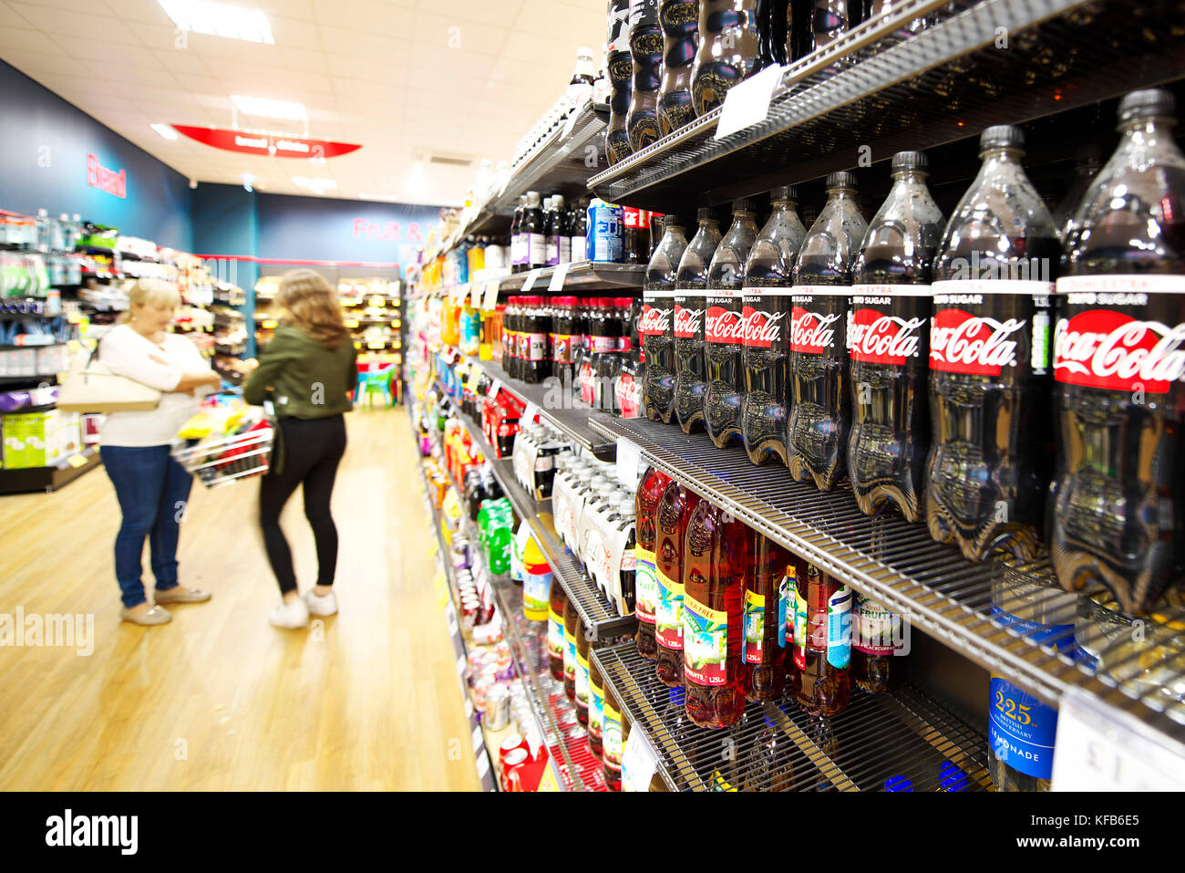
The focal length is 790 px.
Prompt: what depth is the red juice bottle @ [714, 617] at
(in cm)
Response: It's about 111.4 cm away.

Prompt: Which is further off, the spot at pixel [1081, 522] or the spot at pixel [770, 37]?
Response: The spot at pixel [770, 37] is further away.

Prompt: Distance from camera to the spot at pixel [1024, 286]: does it exceed 100 cm?
Response: no

